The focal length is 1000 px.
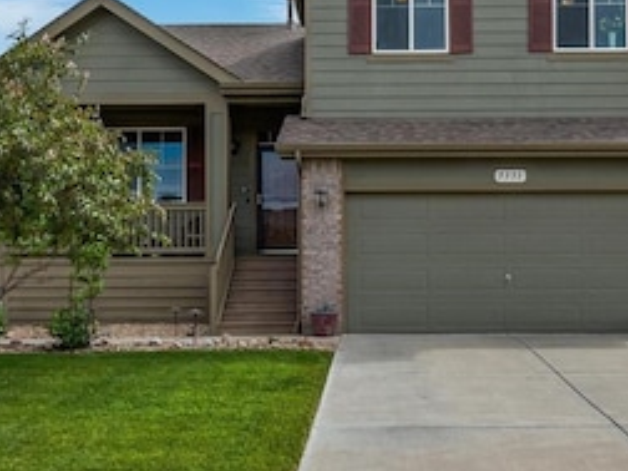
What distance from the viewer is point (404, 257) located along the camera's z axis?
15236mm

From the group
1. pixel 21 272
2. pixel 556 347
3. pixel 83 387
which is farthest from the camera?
pixel 21 272

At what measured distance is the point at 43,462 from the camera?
718 centimetres

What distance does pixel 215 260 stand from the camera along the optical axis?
15627 mm

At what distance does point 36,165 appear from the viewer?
8.83 m

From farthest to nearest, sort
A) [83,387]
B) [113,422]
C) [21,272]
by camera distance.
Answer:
[21,272], [83,387], [113,422]

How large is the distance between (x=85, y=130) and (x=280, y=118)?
8580mm

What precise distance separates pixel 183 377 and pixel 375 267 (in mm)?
5129

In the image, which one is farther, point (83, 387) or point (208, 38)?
point (208, 38)

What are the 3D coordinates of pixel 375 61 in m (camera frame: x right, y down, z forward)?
(0.97, -2.77, 15.68)

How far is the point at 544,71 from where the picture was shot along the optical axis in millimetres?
15540

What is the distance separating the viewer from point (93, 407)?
9181 millimetres

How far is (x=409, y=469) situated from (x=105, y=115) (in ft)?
41.3

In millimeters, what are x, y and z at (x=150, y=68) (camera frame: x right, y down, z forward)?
(-2717, -2796, 16729)

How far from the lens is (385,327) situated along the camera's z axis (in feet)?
49.8

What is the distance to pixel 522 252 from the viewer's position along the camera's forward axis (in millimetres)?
15169

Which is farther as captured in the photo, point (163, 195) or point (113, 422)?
point (163, 195)

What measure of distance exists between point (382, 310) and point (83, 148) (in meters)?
6.62

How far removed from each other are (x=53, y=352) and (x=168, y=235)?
13.6 ft

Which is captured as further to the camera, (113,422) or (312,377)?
(312,377)

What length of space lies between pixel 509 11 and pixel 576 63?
4.43 ft

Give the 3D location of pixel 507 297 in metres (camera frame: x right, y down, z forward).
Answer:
(2.96, 0.95, 15.19)

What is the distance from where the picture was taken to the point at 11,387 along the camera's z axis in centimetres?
1045
